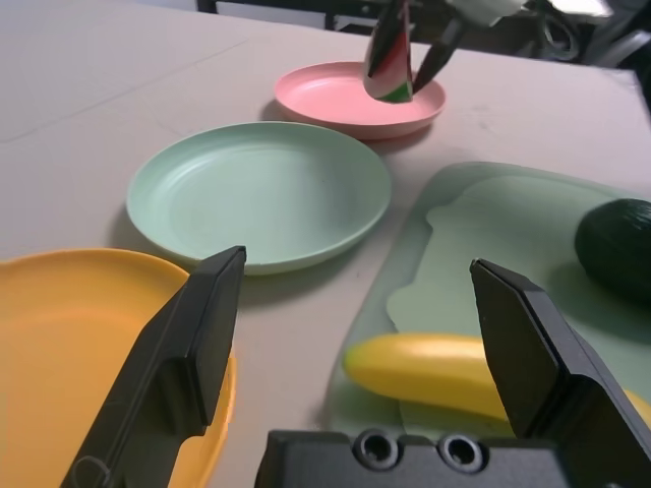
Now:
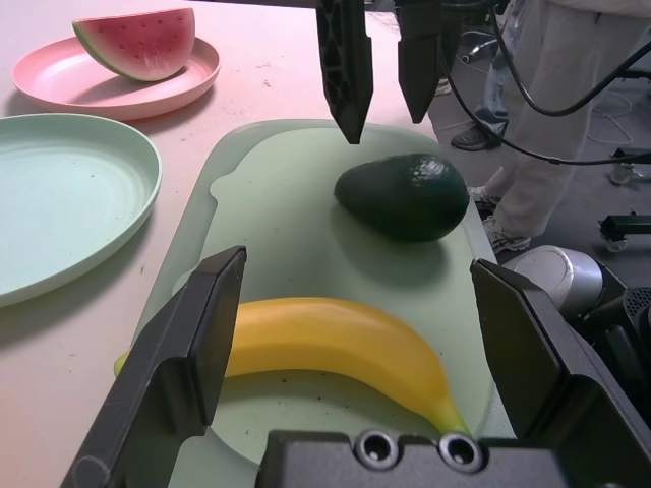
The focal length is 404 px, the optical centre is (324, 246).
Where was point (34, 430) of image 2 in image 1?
[259, 388]
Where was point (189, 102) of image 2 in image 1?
[411, 131]
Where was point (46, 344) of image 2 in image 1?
[274, 317]
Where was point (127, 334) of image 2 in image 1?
[341, 331]
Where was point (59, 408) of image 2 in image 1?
[280, 377]
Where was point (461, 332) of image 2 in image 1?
out of view
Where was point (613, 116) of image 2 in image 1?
out of view
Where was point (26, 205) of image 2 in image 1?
[271, 196]
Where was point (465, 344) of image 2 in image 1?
out of view
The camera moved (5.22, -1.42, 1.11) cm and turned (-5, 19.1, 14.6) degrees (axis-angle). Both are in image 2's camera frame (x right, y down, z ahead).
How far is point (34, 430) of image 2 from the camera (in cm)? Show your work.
In image 1: (259, 388)
Lens distortion: small
Corrected for the turn = (259, 388) rotated by (5, -19.1, -14.6) degrees = (152, 392)
Shift in x = 152 - 34 = 118 px
Pixels from centre = 152 - 324 = -172 px
Depth = (focal length * move right - pixels from centre * move ahead) / shift = (404 * 5.22 - (-172) * 1.11) / 118 = (2108.88 - (-190.92)) / 118 = 2299.8 / 118 = 19.5 cm
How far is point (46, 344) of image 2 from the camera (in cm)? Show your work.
In image 1: (274, 317)
Lens distortion: small
Corrected for the turn = (274, 317) rotated by (5, -19.1, -14.6) degrees = (147, 315)
Shift in x = 147 - 46 = 101 px
Pixels from centre = 147 - 324 = -177 px
Depth = (focal length * move right - pixels from centre * move ahead) / shift = (404 * 5.22 - (-177) * 1.11) / 101 = (2108.88 - (-196.47)) / 101 = 2305.35 / 101 = 22.8 cm
